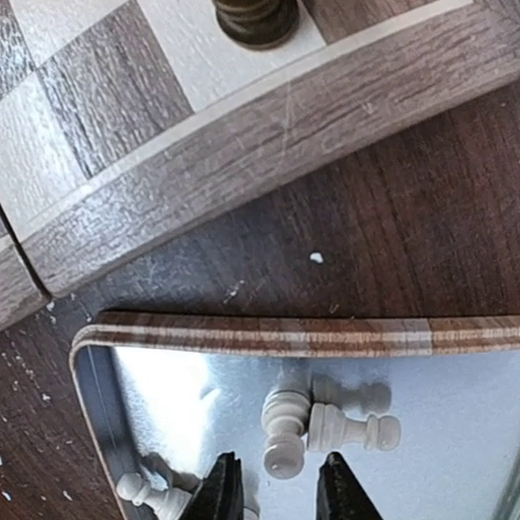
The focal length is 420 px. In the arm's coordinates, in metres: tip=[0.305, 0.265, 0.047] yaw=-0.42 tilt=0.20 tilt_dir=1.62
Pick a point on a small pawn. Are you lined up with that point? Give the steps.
Small pawn: pixel (332, 429)
Where the gripper would land: (283, 431)
Offset right in the image ≈ 0.014 m
Offset up in the image ≈ -0.005 m
Image right, in the arm's axes = (cos(yaw), sin(yaw)) = (cos(-0.42), sin(-0.42)) = (0.913, -0.408)
Image up, in the arm's axes = (-sin(yaw), cos(yaw)) = (0.408, 0.913)
Move = offset right × image right + offset up × image up = 0.014 × (0.913, -0.408) + (-0.005) × (0.408, 0.913) = (0.011, -0.010) m
Target = tip + move = (0.305, 0.265) + (0.011, -0.010) = (0.316, 0.255) m
Distance to move = √(0.011² + (-0.010)²) = 0.015 m
Lined up (within 0.02 m)? 0.015 < 0.02, so yes
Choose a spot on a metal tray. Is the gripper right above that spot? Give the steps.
Metal tray: pixel (490, 394)
Where the gripper would land: (283, 431)
Offset right in the image ≈ 0.068 m
Offset up in the image ≈ -0.002 m
Image right, in the arm's axes = (cos(yaw), sin(yaw)) = (cos(-0.42), sin(-0.42)) = (0.913, -0.408)
Image up, in the arm's axes = (-sin(yaw), cos(yaw)) = (0.408, 0.913)
Move = offset right × image right + offset up × image up = 0.068 × (0.913, -0.408) + (-0.002) × (0.408, 0.913) = (0.061, -0.030) m
Target = tip + move = (0.305, 0.265) + (0.061, -0.030) = (0.366, 0.235) m
Distance to move = √(0.061² + (-0.030)²) = 0.068 m
Lined up (within 0.02 m)? 0.068 ≥ 0.02, so no
